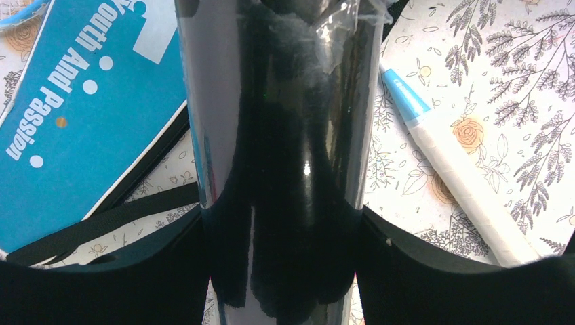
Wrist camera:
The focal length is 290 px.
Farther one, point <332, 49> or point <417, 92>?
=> point <417, 92>
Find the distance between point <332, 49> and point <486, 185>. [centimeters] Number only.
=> 21.8
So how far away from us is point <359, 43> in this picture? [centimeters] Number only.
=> 7.9
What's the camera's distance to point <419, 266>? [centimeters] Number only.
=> 6.7
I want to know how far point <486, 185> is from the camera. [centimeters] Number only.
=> 23.0
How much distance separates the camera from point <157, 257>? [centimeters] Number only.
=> 7.6
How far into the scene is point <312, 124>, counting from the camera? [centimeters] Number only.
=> 8.2
